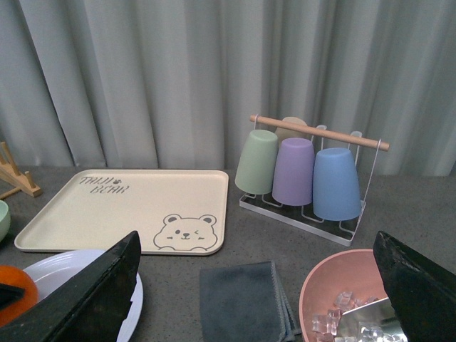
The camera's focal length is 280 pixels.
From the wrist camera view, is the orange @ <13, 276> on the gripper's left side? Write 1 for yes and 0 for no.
1
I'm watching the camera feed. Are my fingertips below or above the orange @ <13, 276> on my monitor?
In the photo, the fingertips are above the orange @ <13, 276>.
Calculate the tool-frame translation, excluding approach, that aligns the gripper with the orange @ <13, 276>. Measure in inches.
Move 11.2in left and 8.8in down.
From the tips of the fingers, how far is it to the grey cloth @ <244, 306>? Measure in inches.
It measures 13.0in.
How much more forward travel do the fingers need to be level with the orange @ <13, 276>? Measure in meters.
Something like 0.171m.
